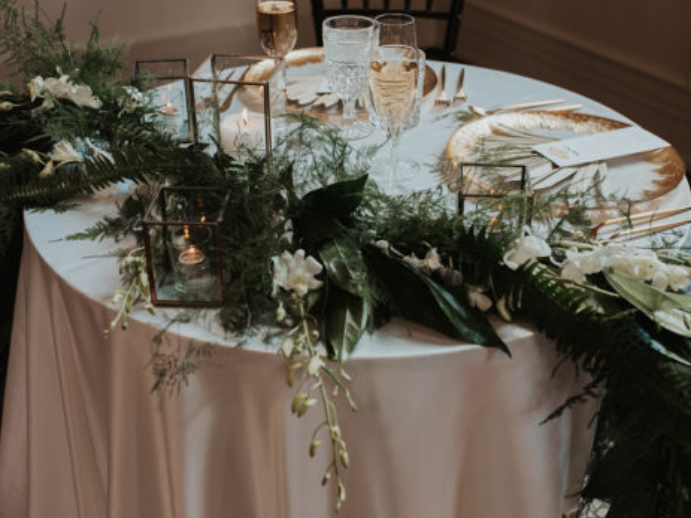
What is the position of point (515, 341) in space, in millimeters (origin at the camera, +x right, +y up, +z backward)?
(206, -100, -1026)

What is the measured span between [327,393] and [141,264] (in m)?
0.29

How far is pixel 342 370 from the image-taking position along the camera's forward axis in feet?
3.19

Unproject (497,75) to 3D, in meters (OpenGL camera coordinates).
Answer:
(0.33, 0.40, -1.85)

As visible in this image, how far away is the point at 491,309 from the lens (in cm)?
107

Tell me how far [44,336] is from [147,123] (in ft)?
1.25

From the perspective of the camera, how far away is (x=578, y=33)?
349 cm

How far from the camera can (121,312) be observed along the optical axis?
40.6 inches

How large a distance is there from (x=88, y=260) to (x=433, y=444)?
0.53 meters

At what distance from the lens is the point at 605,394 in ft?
3.36

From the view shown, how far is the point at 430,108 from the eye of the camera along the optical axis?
166 centimetres

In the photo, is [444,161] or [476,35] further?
[476,35]

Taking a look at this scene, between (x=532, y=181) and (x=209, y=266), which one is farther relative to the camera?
(x=532, y=181)

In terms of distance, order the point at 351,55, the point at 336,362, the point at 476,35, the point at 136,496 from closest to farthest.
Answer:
1. the point at 336,362
2. the point at 136,496
3. the point at 351,55
4. the point at 476,35

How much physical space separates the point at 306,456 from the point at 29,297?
520 millimetres

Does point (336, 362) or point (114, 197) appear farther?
point (114, 197)

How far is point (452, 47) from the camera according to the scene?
2758 millimetres

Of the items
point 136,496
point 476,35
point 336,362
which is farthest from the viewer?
point 476,35

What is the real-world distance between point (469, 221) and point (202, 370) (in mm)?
398

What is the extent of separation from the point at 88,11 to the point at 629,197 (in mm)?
2829

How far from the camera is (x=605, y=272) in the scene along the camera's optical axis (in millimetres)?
1028

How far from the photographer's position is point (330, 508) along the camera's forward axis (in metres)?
1.11

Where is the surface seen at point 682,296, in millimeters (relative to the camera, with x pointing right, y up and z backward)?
(405, -45, -1008)
